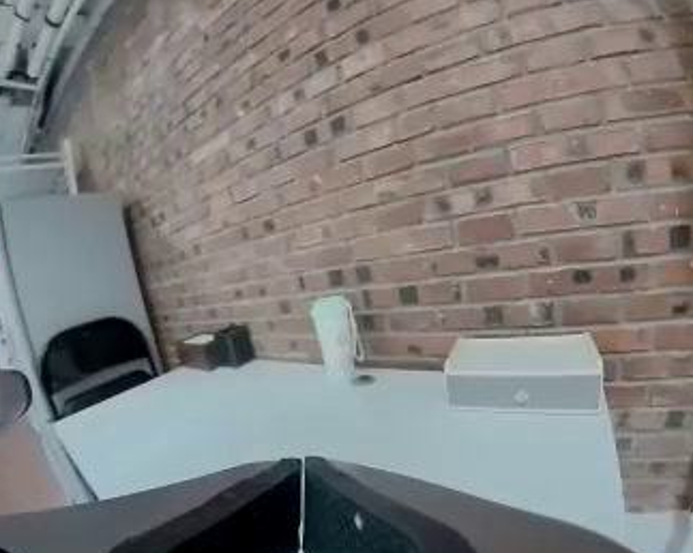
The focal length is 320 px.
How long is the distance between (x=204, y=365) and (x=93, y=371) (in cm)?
48.9

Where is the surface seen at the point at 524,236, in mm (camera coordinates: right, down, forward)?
(338, -78, 591)

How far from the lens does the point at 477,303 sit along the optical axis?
0.66 m

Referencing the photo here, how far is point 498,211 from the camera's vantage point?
1.987 feet

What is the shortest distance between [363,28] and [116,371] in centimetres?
137.6

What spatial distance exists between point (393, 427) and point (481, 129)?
569mm

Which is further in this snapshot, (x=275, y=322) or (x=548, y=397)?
(x=275, y=322)

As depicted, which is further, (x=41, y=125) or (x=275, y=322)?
(x=41, y=125)

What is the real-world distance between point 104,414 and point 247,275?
1.996 feet

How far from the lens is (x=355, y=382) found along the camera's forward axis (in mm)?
721

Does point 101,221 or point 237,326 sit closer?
point 237,326

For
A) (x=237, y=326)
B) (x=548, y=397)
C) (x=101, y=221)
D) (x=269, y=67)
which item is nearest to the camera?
(x=548, y=397)

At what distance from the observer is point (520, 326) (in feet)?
2.04

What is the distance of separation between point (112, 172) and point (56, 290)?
2.268 feet

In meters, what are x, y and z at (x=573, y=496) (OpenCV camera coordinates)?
(0.271, 0.241, 0.292)

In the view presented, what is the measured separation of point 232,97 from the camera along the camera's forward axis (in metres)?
0.86

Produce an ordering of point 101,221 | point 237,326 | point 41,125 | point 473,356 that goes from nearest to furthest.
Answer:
point 473,356 < point 237,326 < point 101,221 < point 41,125

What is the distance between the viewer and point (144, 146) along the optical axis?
3.674 feet

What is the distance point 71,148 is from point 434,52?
212.6 centimetres

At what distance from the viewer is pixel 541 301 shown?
0.59m

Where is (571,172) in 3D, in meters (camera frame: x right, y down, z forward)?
(0.406, -0.189, 0.530)

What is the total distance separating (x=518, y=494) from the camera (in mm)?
322

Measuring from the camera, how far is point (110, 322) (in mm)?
1057
